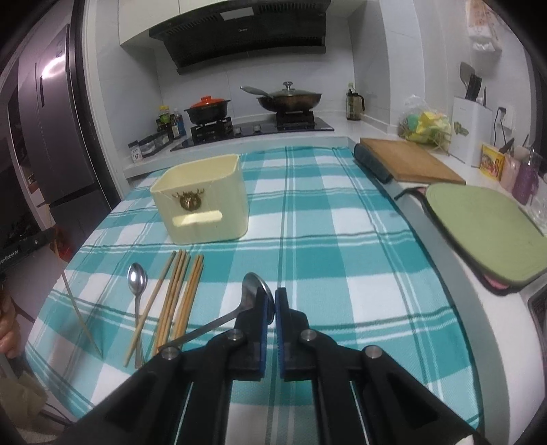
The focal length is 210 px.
Q: Let me know how far beyond pixel (236, 158) pixel (131, 223) sits along the viewing direction. Use cm.
A: 9.3
Q: Is pixel (290, 202) more distant from the camera than 80 cm?
A: No
Q: depth from camera for pixel (396, 181)
Use cm.
A: 37.8
Q: Need depth of pixel (218, 101) from the camera. Use cm.
A: 86.3
Q: how far away is pixel (312, 317) from the camera in this shot
Use cm.
A: 24.7
Q: How far back from the lens is pixel (361, 129) in cm?
A: 80.5
Q: Find the real distance, not the image one, between pixel (396, 181) and pixel (312, 317). Use cm.
A: 33.4
